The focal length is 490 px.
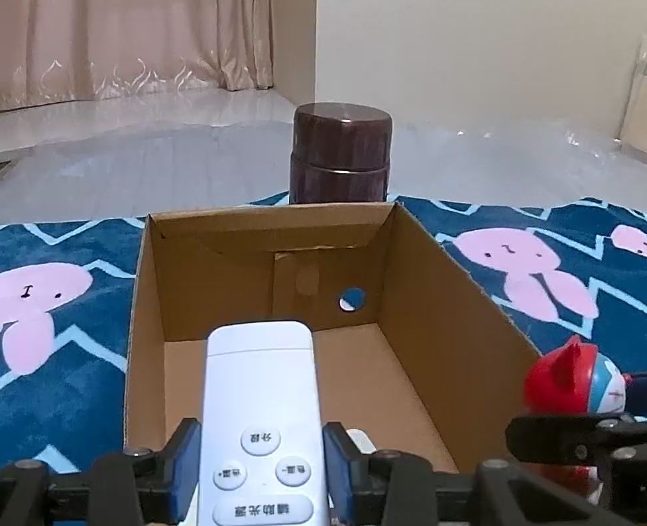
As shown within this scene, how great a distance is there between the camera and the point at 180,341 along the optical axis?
432 millimetres

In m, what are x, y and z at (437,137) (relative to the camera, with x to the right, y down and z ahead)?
(0.289, -0.317, 1.199)

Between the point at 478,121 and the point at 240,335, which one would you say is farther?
the point at 478,121

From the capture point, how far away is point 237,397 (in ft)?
0.503

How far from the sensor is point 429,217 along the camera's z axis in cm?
71.9

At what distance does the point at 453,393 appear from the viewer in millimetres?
342

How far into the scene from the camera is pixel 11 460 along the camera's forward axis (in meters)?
0.286

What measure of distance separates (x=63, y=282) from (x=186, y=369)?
21.9cm

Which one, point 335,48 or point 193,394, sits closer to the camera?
point 193,394

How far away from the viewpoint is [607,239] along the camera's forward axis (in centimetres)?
71.2

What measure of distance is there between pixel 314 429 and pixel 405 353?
0.949 ft

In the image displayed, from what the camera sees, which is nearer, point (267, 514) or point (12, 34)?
point (267, 514)

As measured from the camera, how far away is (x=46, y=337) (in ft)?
1.362

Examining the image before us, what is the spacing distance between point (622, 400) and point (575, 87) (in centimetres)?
170.9

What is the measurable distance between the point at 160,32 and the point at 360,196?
165.9 centimetres

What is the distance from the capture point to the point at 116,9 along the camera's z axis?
5.480 feet

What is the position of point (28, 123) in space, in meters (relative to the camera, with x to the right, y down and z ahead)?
(-1.002, -0.513, 1.455)

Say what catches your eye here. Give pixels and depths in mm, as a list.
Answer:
- white remote (261,416): 148 mm
- open cardboard box (463,316): 329 mm
